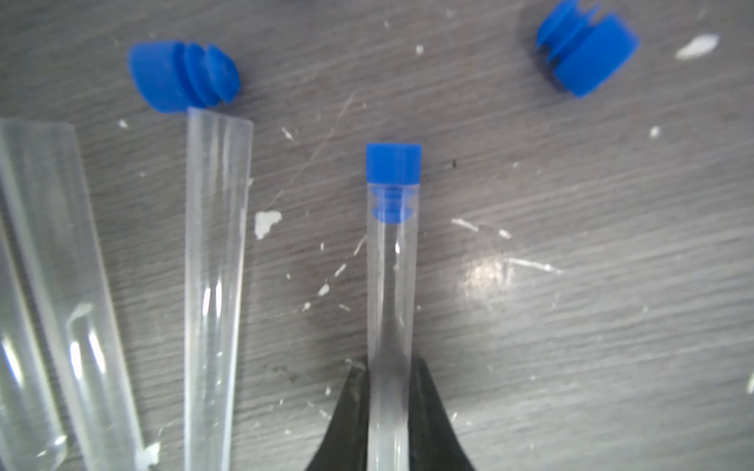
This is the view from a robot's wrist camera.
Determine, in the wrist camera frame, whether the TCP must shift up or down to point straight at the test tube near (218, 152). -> up
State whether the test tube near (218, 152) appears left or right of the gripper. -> left
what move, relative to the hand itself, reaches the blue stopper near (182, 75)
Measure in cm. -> left: 5.1cm; up: 9.0cm; forward: 1.4cm
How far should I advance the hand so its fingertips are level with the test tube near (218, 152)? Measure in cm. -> 1.8cm
